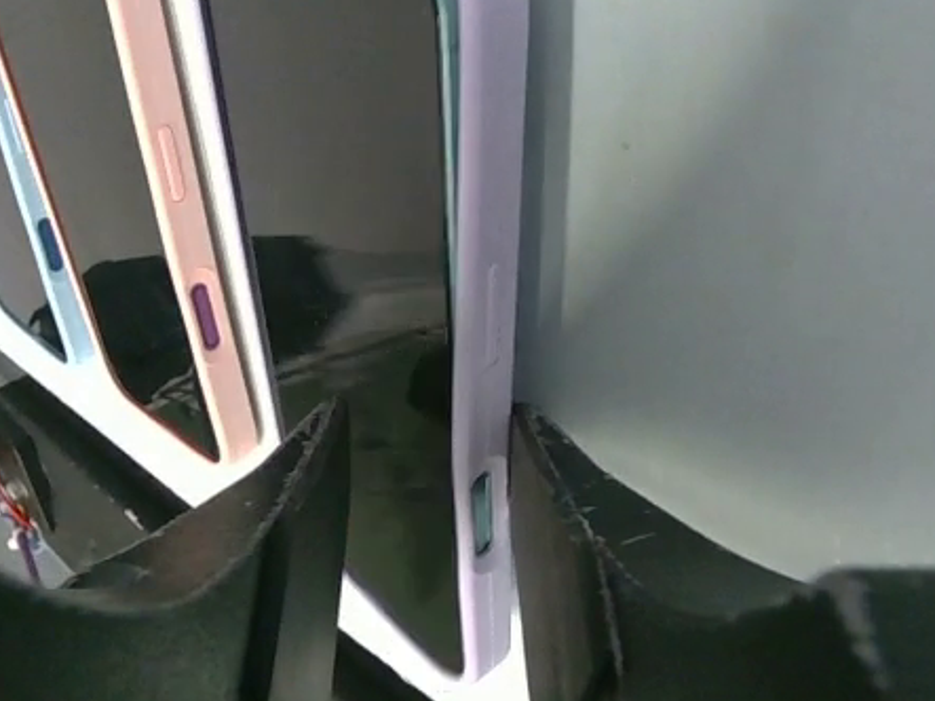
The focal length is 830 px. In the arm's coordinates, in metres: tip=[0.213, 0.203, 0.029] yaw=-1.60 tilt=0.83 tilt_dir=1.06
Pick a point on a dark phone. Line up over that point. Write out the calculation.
Dark phone: at (321, 7)
Going straight down, the gripper lands at: (429, 417)
Error right in the picture ≈ -0.019 m
Error up in the picture ≈ 0.068 m
Picture right, in the arm's axes = (cos(yaw), sin(yaw)) = (cos(-1.60), sin(-1.60)) = (-0.029, -1.000)
Picture up, in the arm's axes = (-sin(yaw), cos(yaw)) = (1.000, -0.029)
Move = error right × picture right + error up × picture up = -0.019 × (-0.029, -1.000) + 0.068 × (1.000, -0.029) = (0.069, 0.017) m
Target = tip + move = (0.213, 0.203) + (0.069, 0.017) = (0.282, 0.220) m
Length of the move = √(0.069² + 0.017²) = 0.071 m
Lined up before moving (within 0.02 m)? 0.071 ≥ 0.02, so no
